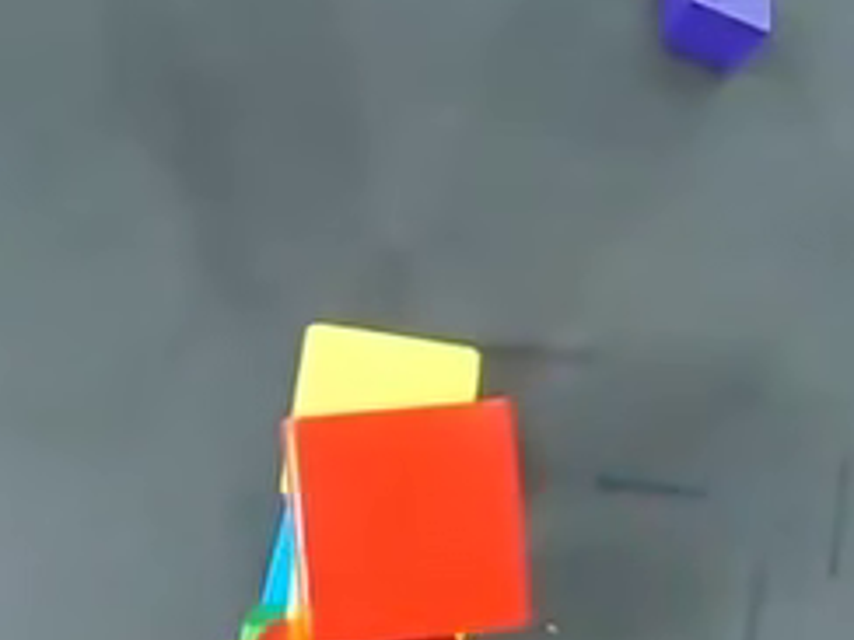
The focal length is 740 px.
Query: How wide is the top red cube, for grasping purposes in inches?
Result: Something like 1.1 inches.
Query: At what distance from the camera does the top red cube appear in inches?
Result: Its depth is about 3.7 inches.
